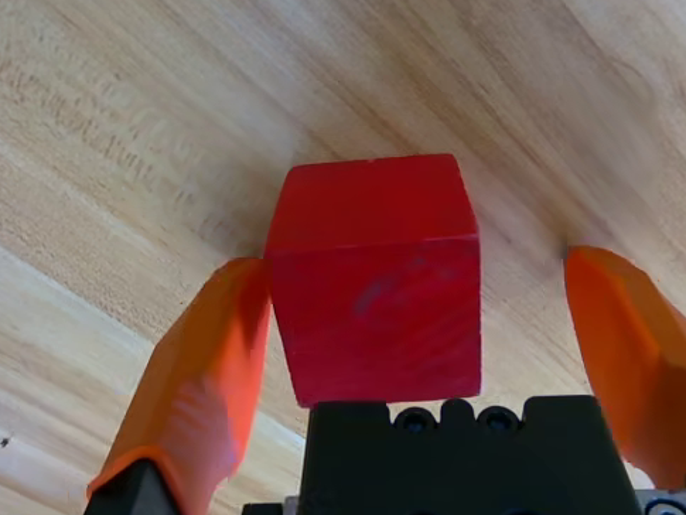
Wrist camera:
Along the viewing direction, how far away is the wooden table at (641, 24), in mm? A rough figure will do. 114
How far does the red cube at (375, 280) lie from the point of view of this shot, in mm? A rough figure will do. 104
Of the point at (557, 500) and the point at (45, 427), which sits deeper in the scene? point at (45, 427)
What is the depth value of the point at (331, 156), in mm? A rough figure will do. 134
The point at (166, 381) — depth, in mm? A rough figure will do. 97
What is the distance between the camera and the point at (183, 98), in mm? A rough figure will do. 129
